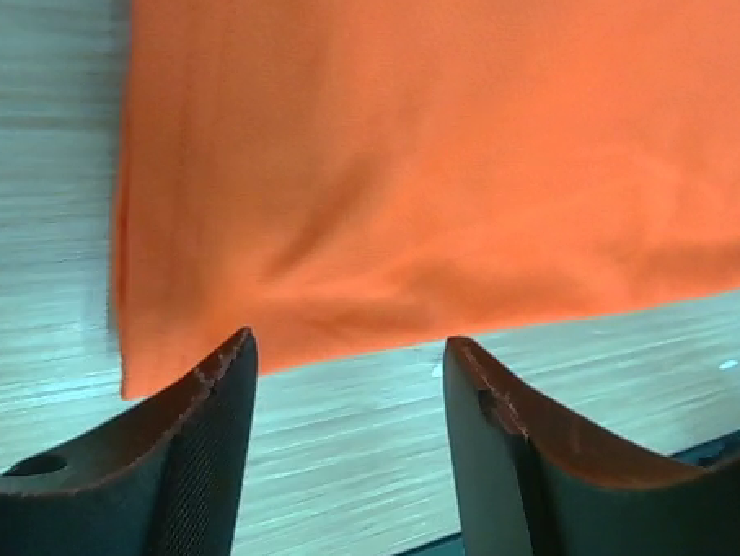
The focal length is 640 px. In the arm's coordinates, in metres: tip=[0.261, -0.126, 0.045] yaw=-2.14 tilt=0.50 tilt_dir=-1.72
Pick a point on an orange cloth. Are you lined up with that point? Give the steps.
Orange cloth: pixel (437, 101)
Going straight down, the gripper lands at: (298, 257)
Offset right in the image ≈ 0.041 m
Offset up in the image ≈ 0.037 m
Image right, in the arm's axes = (cos(yaw), sin(yaw)) = (cos(-2.14), sin(-2.14)) = (-0.539, -0.842)
Image up, in the arm's axes = (-sin(yaw), cos(yaw)) = (0.842, -0.539)
Move = offset right × image right + offset up × image up = 0.041 × (-0.539, -0.842) + 0.037 × (0.842, -0.539) = (0.009, -0.054) m
Target = tip + move = (0.261, -0.126) + (0.009, -0.054) = (0.270, -0.180) m
Length of the move = √(0.009² + (-0.054)²) = 0.055 m
Lined up (within 0.02 m)? 0.055 ≥ 0.02, so no
